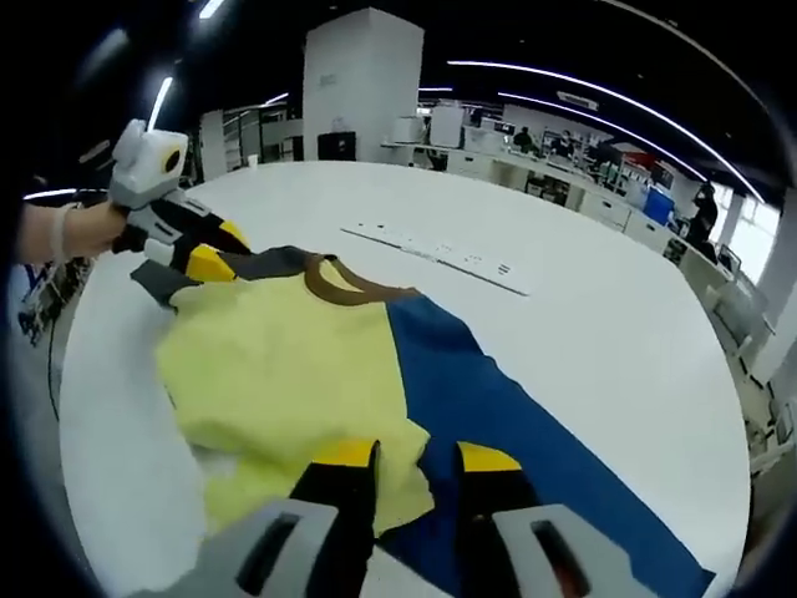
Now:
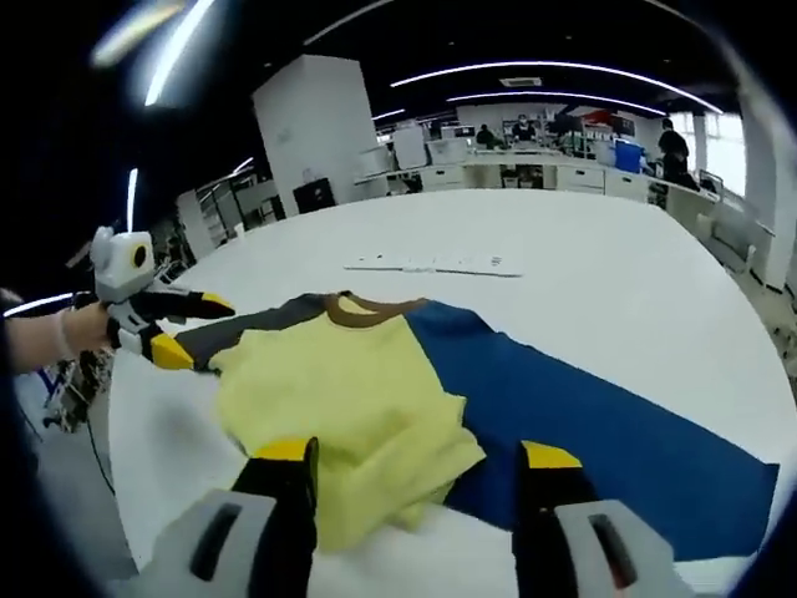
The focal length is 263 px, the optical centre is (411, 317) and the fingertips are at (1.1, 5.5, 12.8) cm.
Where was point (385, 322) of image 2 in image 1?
[364, 304]
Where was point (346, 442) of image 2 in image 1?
[275, 444]
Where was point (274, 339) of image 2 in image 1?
[240, 290]
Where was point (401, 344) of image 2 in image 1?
[374, 337]
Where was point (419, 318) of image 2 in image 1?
[401, 310]
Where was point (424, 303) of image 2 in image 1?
[412, 294]
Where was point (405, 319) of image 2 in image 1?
[386, 307]
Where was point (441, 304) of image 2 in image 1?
[431, 302]
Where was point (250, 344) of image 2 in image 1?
[215, 288]
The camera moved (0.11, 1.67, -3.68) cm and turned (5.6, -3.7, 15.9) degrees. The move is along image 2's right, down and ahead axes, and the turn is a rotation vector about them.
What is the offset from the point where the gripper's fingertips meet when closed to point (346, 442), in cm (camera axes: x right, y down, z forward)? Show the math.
Same point in image 1: (275, 444)
Lens distortion: too large to triangulate
Depth ~ 13.6 cm
Right of the camera ~ -3.7 cm
Down from the camera ~ 7.2 cm
From the fingertips = (right, down, depth) - fingertips = (-3.7, 7.2, 13.6) - (1.1, 5.5, 12.8) = (-4.8, 1.7, 0.8) cm
Between the fingers? maybe
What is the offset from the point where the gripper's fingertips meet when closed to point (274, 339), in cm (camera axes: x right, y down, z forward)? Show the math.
Same point in image 1: (240, 290)
Lens distortion: large, but it mostly cancels out here
Without the rotation = (240, 290) rotated by (-5.6, 3.7, -15.9) degrees = (265, 360)
Parallax in y = 360 - 339 = 21 px
Pixels from centre = 360 - 317 = 43 px
Depth = (focal length * move down - pixels from centre * move ahead) / parallax = (263 * 1.67 - 43 * (-3.68)) / 21 = (439.21 - (-158.24)) / 21 = 597.45 / 21 = 28.5 cm
Right of the camera ~ -16.5 cm
Down from the camera ~ 2.6 cm
From the fingertips = (right, down, depth) - fingertips = (-16.5, 2.6, 28.5) - (1.1, 5.5, 12.8) = (-17.6, -2.9, 15.7) cm
Between the fingers? no
